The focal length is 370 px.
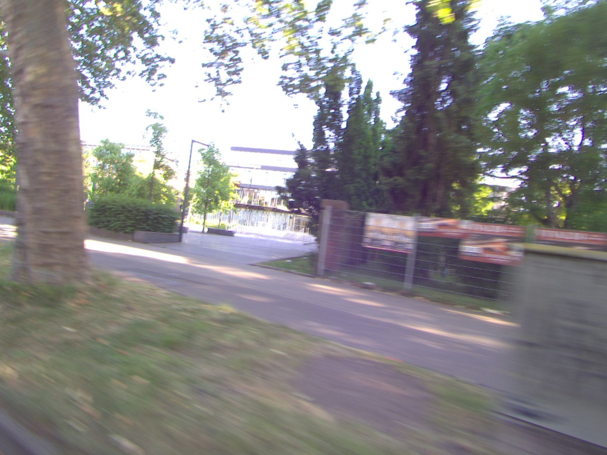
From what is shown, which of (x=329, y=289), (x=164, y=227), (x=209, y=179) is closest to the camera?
(x=329, y=289)

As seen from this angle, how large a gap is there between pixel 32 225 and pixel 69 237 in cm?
40

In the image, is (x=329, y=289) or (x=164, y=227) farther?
(x=164, y=227)

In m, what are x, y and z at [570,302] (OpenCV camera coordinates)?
(1.76, 0.48, 2.43)

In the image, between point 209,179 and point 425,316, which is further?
point 209,179

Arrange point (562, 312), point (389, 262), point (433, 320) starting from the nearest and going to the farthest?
point (562, 312) < point (433, 320) < point (389, 262)

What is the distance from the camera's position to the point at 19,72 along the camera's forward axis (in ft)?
14.5

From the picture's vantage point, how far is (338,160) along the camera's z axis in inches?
666

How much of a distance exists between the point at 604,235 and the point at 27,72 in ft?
35.8

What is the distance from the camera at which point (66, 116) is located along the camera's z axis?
4671 millimetres

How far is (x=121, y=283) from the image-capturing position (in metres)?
6.27

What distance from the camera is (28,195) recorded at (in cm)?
450

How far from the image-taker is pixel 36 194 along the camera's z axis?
4523 millimetres

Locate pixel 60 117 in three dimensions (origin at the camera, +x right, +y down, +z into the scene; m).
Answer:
(-2.92, -1.27, 4.59)

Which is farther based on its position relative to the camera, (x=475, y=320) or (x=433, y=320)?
(x=475, y=320)

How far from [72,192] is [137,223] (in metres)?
11.0

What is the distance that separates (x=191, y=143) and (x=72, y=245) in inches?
534

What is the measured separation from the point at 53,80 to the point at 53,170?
3.31 feet

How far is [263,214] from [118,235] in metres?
56.4

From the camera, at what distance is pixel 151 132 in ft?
81.8

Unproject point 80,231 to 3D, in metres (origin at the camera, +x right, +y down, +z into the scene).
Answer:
(-2.82, 0.06, 4.80)

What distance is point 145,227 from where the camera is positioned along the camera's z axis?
50.4 feet

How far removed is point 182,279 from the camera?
25.5 feet
